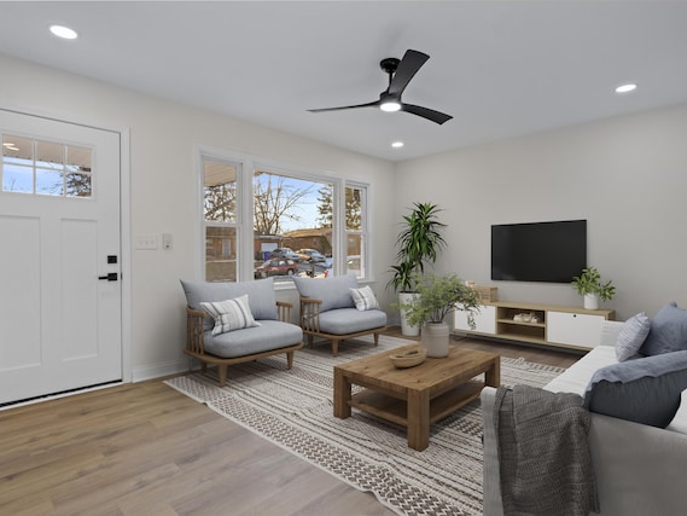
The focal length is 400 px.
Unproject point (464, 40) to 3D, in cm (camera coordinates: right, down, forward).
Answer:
(85, -153, 280)

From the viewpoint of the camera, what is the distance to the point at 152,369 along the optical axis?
12.3 feet

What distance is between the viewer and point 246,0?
2395 mm

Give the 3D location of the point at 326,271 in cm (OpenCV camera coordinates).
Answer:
(-24, 19, 565)

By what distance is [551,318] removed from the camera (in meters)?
4.53

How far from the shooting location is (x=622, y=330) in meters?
2.88

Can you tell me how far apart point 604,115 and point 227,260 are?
444 centimetres

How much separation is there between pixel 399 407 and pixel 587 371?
1214 millimetres

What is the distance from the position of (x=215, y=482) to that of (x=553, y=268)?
4382 millimetres

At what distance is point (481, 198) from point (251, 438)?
4336 mm

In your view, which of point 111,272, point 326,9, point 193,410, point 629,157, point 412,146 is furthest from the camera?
point 412,146

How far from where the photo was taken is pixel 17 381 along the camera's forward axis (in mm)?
3078

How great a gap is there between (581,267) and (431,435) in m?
3.23

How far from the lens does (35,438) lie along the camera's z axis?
2549 millimetres

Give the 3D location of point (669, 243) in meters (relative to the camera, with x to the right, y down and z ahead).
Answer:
(3.36, -0.15, 4.07)

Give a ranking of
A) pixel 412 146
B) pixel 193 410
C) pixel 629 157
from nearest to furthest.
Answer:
pixel 193 410 < pixel 629 157 < pixel 412 146

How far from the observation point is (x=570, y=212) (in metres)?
4.74

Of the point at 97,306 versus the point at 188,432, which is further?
the point at 97,306

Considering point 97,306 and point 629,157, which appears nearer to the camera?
point 97,306

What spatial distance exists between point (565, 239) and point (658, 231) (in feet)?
2.91

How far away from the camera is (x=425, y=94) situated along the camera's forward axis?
12.4 feet

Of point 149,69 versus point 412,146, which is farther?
point 412,146

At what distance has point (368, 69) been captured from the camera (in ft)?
10.6
